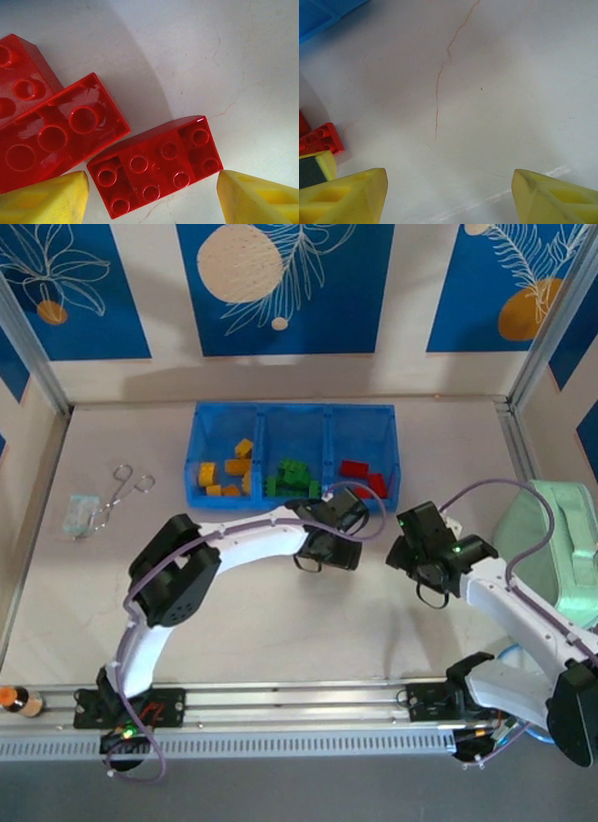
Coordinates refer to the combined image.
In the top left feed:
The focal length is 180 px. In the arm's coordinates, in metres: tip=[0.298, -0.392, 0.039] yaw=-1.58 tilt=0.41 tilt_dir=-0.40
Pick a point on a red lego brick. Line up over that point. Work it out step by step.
Red lego brick: at (156, 165)
Spot straight below the gripper: (152, 179)
Error right in the image ≈ 0.001 m
Error up in the image ≈ 0.009 m
Image right, in the arm's axes = (cos(yaw), sin(yaw)) = (cos(-1.58), sin(-1.58)) = (-0.009, -1.000)
Image up, in the arm's axes = (-sin(yaw), cos(yaw)) = (1.000, -0.009)
Move = error right × image right + error up × image up = 0.001 × (-0.009, -1.000) + 0.009 × (1.000, -0.009) = (0.009, -0.001) m
Goal = tip + move = (0.298, -0.392) + (0.009, -0.001) = (0.307, -0.393) m
Length of the move = √(0.009² + (-0.001)²) = 0.009 m
Lined up before the move (within 0.02 m)? 0.009 < 0.02, so yes
